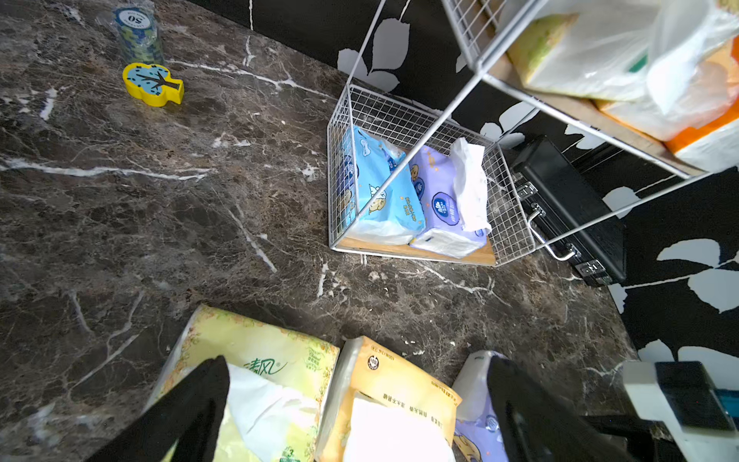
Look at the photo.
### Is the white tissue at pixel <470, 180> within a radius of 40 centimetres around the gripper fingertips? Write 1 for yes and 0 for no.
1

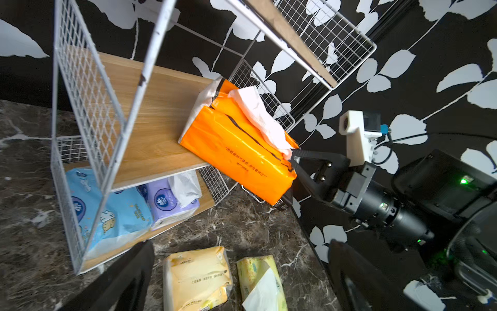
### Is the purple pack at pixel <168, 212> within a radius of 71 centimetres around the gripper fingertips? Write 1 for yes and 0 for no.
1

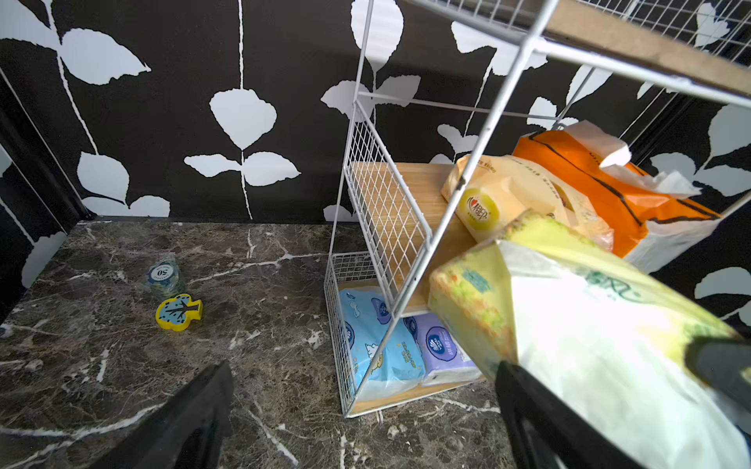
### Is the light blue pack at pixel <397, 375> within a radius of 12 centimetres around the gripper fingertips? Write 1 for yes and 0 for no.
0

